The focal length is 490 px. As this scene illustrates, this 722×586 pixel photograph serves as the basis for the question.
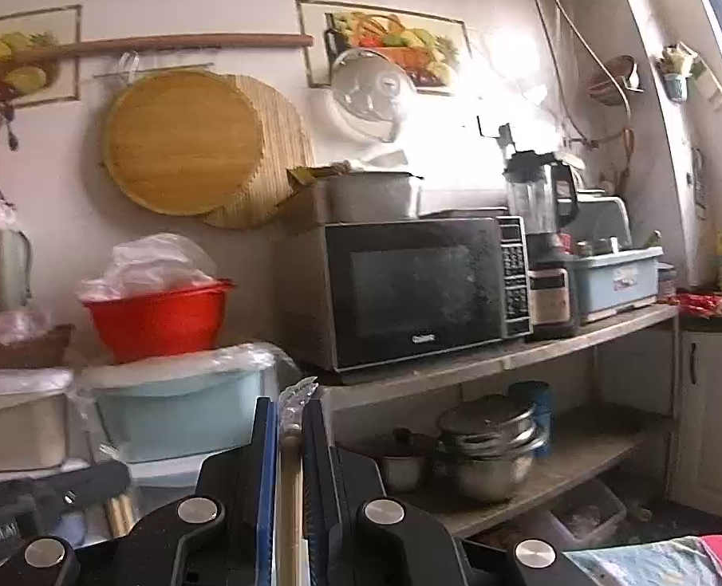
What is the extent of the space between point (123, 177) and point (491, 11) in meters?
1.36

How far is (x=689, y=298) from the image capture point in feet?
4.13

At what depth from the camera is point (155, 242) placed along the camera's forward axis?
87.6 cm

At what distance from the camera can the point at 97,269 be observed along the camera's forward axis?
98.9 cm

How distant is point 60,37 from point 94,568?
131.4cm

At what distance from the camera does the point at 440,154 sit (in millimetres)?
1374

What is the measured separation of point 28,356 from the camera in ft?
2.29

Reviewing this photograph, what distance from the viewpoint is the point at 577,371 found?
1.59 metres

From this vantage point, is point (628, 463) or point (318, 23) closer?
point (318, 23)

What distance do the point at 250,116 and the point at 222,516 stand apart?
1.16 m

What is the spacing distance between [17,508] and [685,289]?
1856 mm

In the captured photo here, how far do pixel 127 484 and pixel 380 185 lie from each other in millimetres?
755

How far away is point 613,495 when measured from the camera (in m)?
1.16

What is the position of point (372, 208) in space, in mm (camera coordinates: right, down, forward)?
(22, -153, 885)

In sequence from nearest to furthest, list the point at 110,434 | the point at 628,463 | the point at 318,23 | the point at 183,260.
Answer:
the point at 110,434, the point at 183,260, the point at 318,23, the point at 628,463

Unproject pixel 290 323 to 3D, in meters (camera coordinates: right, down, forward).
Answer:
(-0.149, 0.064, 1.036)

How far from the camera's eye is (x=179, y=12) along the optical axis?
41.98 inches

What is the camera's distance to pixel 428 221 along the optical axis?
93.2cm

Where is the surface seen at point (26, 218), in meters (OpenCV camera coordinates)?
(-0.753, -0.174, 0.919)

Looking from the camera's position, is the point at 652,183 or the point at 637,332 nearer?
the point at 637,332

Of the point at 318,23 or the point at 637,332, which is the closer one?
the point at 318,23

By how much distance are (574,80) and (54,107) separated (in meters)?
1.72

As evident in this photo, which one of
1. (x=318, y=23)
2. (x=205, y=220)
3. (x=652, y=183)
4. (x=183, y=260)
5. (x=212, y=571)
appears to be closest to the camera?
(x=212, y=571)
